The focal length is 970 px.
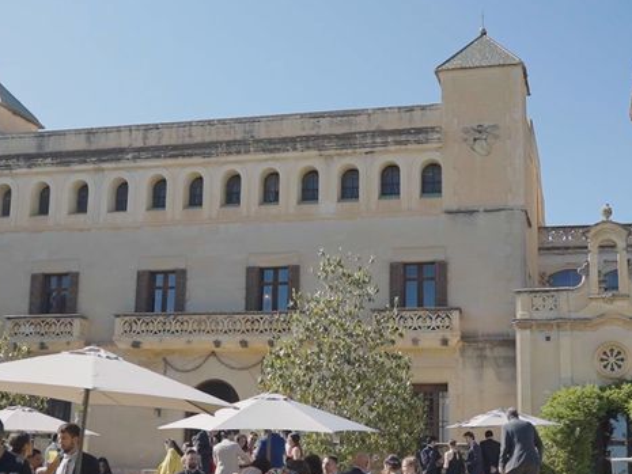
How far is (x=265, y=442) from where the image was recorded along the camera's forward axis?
1574cm

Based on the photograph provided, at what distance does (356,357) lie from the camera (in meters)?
22.1

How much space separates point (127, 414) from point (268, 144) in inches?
379

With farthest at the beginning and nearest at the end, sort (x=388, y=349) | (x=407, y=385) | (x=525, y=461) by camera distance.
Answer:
(x=388, y=349) → (x=407, y=385) → (x=525, y=461)

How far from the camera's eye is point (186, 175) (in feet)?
104

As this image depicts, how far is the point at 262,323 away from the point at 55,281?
779 cm

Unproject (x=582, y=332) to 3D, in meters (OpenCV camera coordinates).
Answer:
(7.04, 2.52, 25.62)

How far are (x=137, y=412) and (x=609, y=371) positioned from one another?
1422cm

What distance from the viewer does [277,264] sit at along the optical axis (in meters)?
30.2

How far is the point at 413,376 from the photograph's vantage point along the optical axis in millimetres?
27596

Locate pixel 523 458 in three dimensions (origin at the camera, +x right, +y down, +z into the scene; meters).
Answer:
(3.32, 3.53, 15.41)

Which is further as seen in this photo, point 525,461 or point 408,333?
point 408,333

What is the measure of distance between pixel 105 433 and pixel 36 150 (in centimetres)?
1020

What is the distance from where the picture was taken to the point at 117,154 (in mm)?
32415

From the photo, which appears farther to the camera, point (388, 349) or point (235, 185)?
point (235, 185)

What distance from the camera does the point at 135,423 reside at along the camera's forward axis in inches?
1180

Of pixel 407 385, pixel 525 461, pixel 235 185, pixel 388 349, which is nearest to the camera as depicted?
pixel 525 461

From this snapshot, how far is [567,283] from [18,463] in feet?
103

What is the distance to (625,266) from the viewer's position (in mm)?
25601

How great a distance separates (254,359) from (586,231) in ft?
47.9

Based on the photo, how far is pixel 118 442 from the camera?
1178 inches

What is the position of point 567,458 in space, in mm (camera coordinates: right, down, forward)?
(6182, 5447, 23765)

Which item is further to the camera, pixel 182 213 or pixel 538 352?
pixel 182 213
